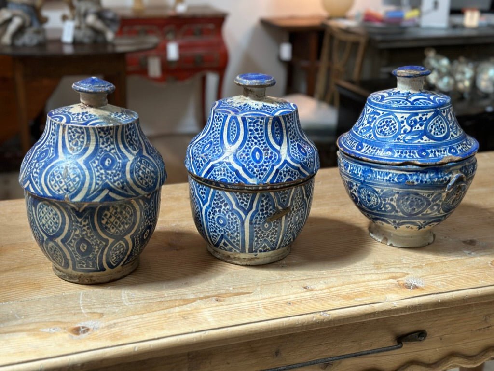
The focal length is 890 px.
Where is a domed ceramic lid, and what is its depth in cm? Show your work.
Position in the image: (91, 152)
Endpoints: (24, 157), (155, 149)
Size in the image = sqrt((155 - 24)^2 + (157 - 149)^2) = 131 px
Physical size ≈ 18.1 cm
Depth = focal length * physical size / size in the image = 890 * 18.1 / 131 = 123.0 cm
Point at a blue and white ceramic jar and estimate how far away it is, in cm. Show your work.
Position in the image: (91, 187)
Endpoints: (91, 282), (93, 77)
Size in the image = sqrt((93 - 91)^2 + (282 - 77)^2) = 205 px
Physical size ≈ 28.6 cm
Depth = focal length * physical size / size in the image = 890 * 28.6 / 205 = 124.2 cm
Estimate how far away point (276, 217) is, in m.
1.316
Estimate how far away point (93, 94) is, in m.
1.241
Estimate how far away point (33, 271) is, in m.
1.349
